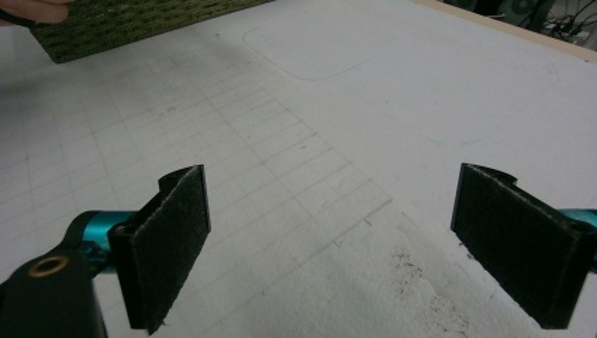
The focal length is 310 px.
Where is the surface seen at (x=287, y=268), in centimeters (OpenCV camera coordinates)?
(-0.5, 5.4, 16.7)

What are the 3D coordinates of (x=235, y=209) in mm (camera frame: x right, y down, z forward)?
(-39, 25, 195)

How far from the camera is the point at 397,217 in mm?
184

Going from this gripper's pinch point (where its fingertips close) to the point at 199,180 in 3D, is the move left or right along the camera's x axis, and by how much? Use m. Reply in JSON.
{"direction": "left", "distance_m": 0.040}

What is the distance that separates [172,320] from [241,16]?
1.242ft

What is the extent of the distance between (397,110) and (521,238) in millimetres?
190

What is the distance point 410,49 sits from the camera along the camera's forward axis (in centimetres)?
31.5

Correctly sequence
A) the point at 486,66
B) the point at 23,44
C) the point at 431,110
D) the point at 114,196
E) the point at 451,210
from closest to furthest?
the point at 451,210 → the point at 114,196 → the point at 431,110 → the point at 486,66 → the point at 23,44

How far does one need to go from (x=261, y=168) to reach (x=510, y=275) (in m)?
0.16

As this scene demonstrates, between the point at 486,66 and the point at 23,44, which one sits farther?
the point at 23,44

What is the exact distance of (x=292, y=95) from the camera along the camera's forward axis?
0.27m

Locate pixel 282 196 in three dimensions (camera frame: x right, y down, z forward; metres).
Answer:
(-0.010, 0.017, 0.200)

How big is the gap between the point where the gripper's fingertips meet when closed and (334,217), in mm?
79

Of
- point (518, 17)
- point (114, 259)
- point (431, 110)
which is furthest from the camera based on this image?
point (518, 17)

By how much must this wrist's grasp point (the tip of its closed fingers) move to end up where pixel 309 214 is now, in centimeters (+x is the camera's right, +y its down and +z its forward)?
(-0.2, 2.0, 7.7)

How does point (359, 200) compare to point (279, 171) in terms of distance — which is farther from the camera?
point (279, 171)

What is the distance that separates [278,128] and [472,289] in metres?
0.17

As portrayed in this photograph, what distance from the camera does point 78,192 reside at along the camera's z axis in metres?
0.21

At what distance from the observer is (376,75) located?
0.29m

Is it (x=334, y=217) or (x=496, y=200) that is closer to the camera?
(x=496, y=200)

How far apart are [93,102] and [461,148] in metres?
0.32

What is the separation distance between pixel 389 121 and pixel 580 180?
12.7 cm

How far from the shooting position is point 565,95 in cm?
25.2

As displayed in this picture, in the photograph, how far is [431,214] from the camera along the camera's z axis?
0.604 feet

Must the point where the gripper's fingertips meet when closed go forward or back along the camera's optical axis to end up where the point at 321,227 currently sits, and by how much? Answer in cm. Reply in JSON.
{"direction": "forward", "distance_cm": 7.1}

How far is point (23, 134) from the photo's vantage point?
0.856 feet

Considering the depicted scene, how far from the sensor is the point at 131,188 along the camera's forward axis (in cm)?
21.2
